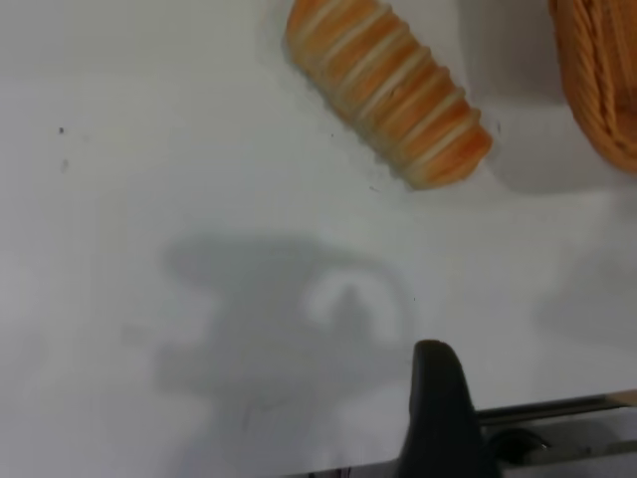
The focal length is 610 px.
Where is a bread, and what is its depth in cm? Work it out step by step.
Location: (392, 95)
Opposite edges: (344, 121), (425, 47)
Span in pixels = √((425 − 344)² + (121 − 47)²) = 110 px
Real span ≈ 6.5 cm
Depth = focal length × real span / span in pixels = 610 × 6.5 / 110 = 36.0 cm
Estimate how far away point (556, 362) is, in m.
0.40
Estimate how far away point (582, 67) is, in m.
0.31
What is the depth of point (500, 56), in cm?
39.9
